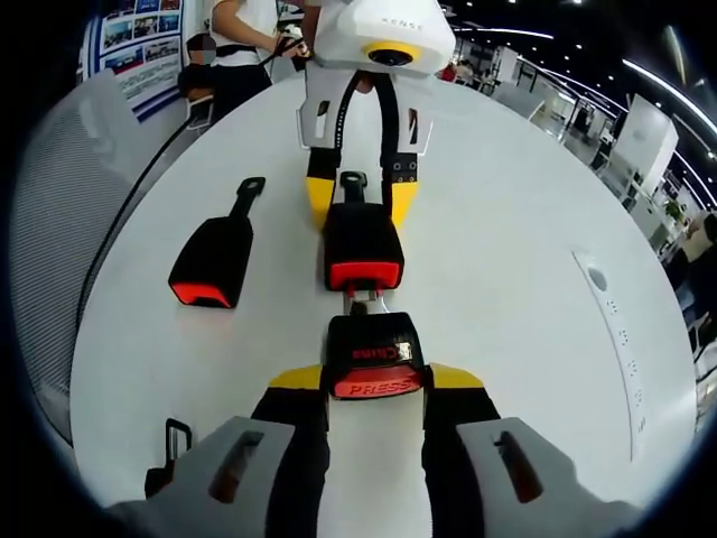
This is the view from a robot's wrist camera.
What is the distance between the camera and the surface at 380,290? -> Around 6.1 inches.
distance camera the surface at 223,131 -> Around 13.4 inches.
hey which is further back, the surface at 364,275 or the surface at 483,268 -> The surface at 483,268.
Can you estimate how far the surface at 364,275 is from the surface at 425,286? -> Around 2.0 inches.
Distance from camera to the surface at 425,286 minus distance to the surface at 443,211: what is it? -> Around -2.3 inches.
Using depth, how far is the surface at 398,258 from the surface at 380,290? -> Around 1.0 inches.
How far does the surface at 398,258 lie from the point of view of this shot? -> Around 5.7 inches.
